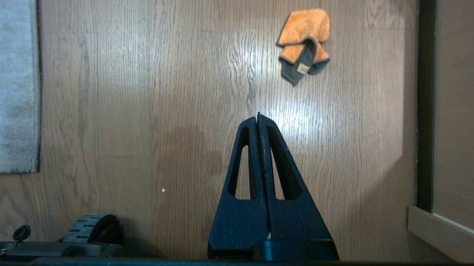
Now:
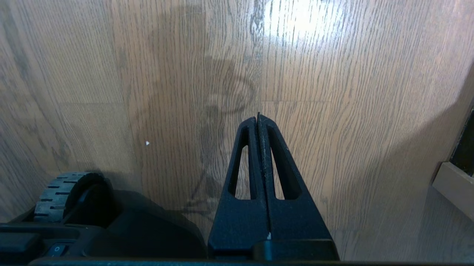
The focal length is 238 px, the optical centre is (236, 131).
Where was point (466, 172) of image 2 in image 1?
[426, 211]
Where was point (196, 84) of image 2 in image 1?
[207, 142]
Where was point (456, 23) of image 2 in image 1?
[383, 100]
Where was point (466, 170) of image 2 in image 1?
[427, 209]
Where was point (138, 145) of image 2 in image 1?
[155, 192]
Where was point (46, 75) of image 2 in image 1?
[96, 134]
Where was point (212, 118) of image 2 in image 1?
[217, 169]
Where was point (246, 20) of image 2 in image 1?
[243, 98]
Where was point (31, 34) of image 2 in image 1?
[95, 106]
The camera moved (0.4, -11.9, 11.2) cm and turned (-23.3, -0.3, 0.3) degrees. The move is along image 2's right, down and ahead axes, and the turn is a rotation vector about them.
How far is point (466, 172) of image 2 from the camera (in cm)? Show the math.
Same point in image 1: (426, 211)
Lens distortion: too large to triangulate
Depth ≈ 43.0 cm
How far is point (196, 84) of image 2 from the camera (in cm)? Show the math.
Same point in image 1: (207, 142)
Lens distortion: small
Corrected for the turn = (207, 142) rotated by (23.3, 0.3, -0.3) degrees = (206, 41)
Parallax in y = 41 − 84 = -43 px
Pixels from centre = 41 − 131 = -90 px
Depth = (focal length × move down − pixels from centre × move ahead) ÷ parallax = (238 × (-11.9) − (-90) × 11.2) ÷ (-43) = (-2832.2 − (-1008)) ÷ (-43) = -1824.2 ÷ (-43) = 42.4 cm
